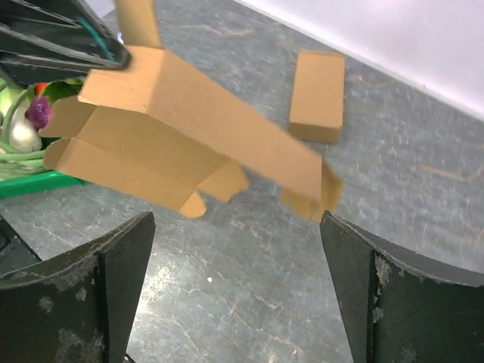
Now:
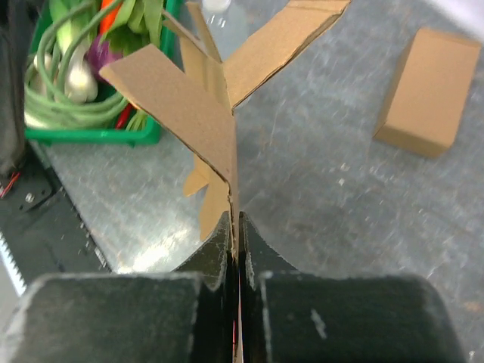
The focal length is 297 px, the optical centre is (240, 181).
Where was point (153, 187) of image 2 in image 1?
[107, 215]
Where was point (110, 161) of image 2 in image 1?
[62, 202]
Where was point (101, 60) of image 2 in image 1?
[42, 113]
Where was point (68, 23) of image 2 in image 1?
[6, 89]
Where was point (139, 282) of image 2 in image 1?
on the gripper
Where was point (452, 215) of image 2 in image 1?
[359, 182]
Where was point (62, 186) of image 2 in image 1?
[16, 234]
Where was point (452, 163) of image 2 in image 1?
[350, 144]
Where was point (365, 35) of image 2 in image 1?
[264, 63]
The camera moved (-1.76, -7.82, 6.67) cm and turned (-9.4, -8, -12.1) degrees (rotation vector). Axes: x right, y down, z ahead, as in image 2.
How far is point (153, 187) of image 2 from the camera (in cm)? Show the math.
Match in image 1: (107, 215)
Lens distortion: small
Without the rotation = (107, 215) rotated by (9.4, 8, 12.1) degrees = (155, 143)
Parallax in y = 143 - 187 = -44 px
Pixels from centre = 143 - 181 = -38 px
Depth = (focal length × move down - pixels from centre × move ahead) / parallax = (297 × (-7.82) - (-38) × 6.67) / (-44) = (-2322.54 - (-253.46)) / (-44) = -2069.08 / (-44) = 47.0 cm
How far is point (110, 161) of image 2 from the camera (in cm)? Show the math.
Match in image 1: (62, 202)
Lens distortion: small
Without the rotation = (62, 202) rotated by (9.4, 8, 12.1) degrees = (117, 122)
Parallax in y = 122 - 161 = -39 px
Pixels from centre = 122 - 181 = -59 px
Depth = (focal length × move down - pixels from centre × move ahead) / parallax = (297 × (-7.82) - (-59) × 6.67) / (-39) = (-2322.54 - (-393.53)) / (-39) = -1929.01 / (-39) = 49.5 cm
